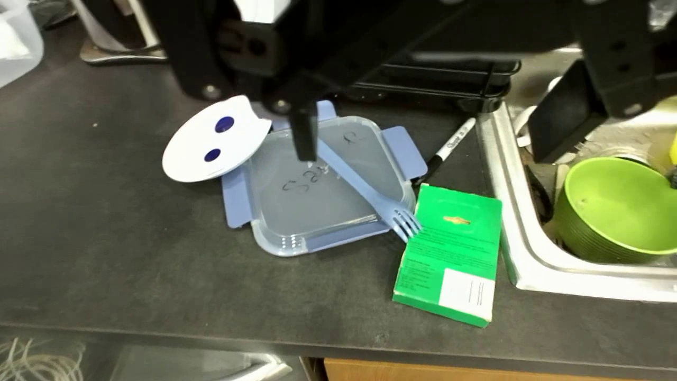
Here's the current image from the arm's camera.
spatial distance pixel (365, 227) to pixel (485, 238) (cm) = 9.3
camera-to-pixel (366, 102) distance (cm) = 43.0
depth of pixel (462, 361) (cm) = 26.7
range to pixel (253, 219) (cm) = 33.2
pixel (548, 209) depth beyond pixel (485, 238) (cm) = 4.6
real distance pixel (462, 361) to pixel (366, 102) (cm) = 27.6
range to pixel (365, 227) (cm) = 32.2
